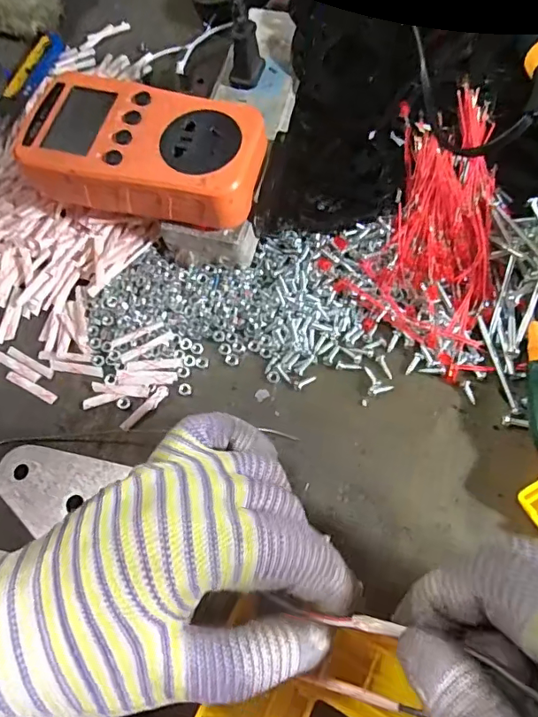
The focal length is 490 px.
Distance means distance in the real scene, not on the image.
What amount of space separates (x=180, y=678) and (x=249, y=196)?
21.5cm

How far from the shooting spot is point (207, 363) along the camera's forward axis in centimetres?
28.2

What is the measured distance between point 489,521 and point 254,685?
14.3 centimetres

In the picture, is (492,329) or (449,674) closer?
(449,674)

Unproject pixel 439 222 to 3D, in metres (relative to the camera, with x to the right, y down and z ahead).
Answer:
(0.095, -0.076, 0.274)

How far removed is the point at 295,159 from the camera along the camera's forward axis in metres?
0.305

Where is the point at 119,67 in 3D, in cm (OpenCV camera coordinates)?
(-10.8, -21.1, 35.7)

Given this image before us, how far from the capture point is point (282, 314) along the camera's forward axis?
11.14 inches

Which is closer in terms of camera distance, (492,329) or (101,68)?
(492,329)

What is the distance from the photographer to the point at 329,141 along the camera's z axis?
30.4 centimetres

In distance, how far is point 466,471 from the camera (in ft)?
0.841

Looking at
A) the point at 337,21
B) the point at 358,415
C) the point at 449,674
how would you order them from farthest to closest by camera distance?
the point at 337,21 → the point at 358,415 → the point at 449,674

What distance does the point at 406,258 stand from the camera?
0.274m

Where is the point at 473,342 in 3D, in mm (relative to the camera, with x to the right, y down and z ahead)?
(115, -9, 276)

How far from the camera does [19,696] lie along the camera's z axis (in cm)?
15.6

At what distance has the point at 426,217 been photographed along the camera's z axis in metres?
0.276

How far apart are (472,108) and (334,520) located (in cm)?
23.1

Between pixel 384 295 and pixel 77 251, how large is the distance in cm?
18.6

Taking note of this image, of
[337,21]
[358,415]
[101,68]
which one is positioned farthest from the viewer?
[101,68]

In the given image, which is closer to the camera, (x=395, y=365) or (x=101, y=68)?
(x=395, y=365)

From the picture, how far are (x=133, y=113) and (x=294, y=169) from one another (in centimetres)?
9.8

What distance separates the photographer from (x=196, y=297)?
286mm

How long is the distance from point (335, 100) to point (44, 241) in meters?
0.199
